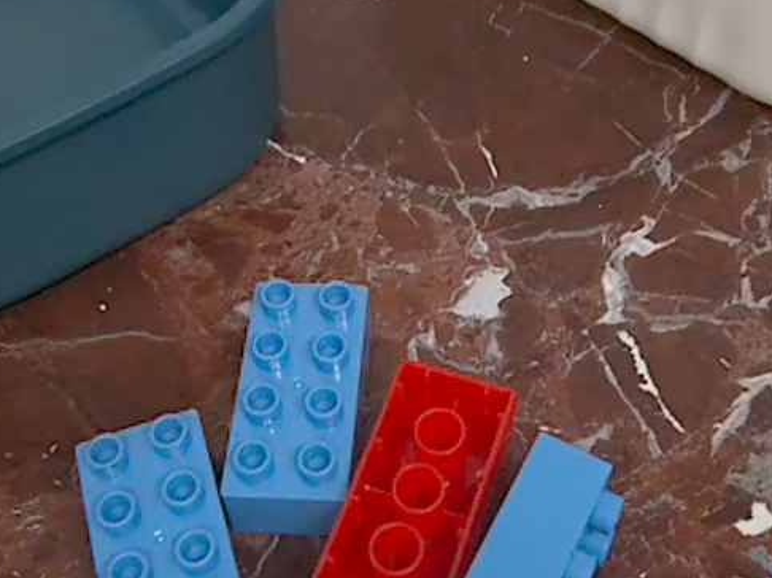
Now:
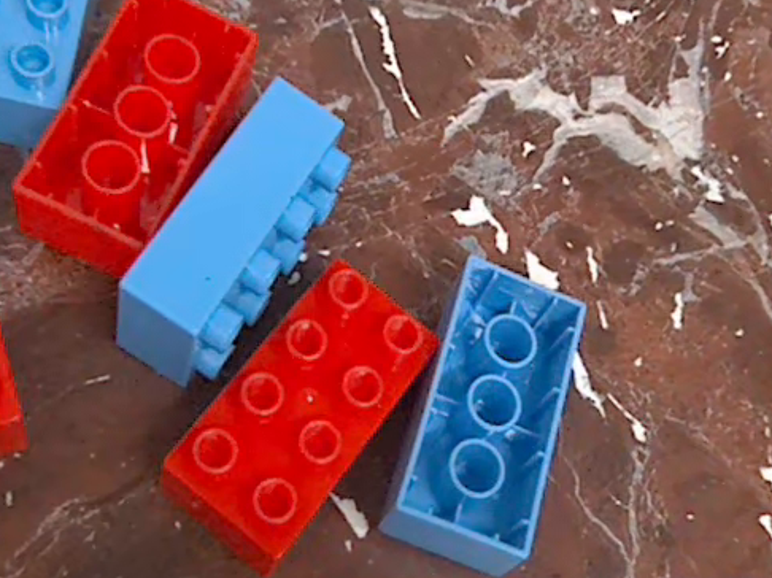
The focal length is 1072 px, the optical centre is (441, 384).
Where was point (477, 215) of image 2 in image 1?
[761, 522]
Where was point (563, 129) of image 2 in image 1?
out of view
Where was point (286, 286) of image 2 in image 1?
out of view
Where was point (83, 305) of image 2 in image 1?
out of view
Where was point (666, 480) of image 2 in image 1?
out of view
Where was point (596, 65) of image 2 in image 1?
out of view
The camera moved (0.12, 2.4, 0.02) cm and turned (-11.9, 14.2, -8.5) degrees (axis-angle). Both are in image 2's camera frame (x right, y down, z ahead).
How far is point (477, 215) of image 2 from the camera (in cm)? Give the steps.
In image 1: (761, 522)
Lens distortion: small, but non-square pixels can throw off triangulation
Depth by eye: about 29.2 cm
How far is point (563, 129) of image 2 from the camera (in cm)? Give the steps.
In image 1: out of view, so can't triangulate
Depth by eye: about 31.1 cm
